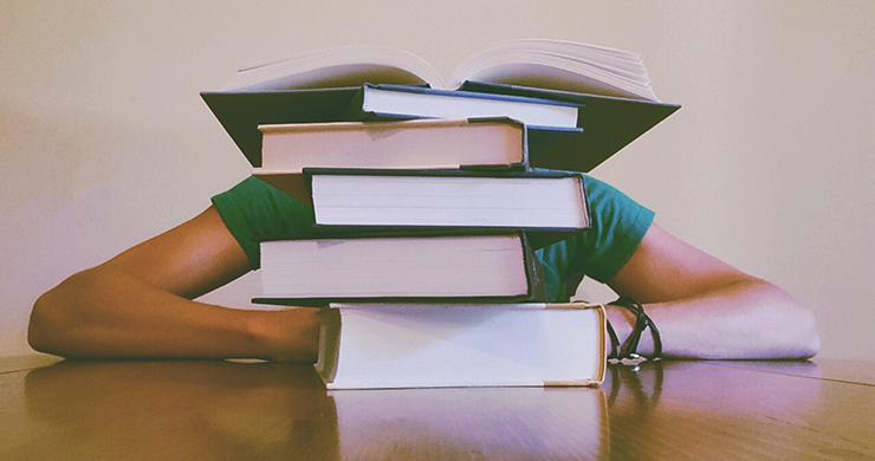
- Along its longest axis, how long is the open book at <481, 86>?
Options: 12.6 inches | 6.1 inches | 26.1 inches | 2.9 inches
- 12.6 inches
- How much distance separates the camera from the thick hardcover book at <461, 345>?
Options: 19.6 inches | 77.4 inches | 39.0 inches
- 19.6 inches
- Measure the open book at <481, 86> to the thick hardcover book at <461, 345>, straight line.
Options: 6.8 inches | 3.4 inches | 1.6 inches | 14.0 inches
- 6.8 inches
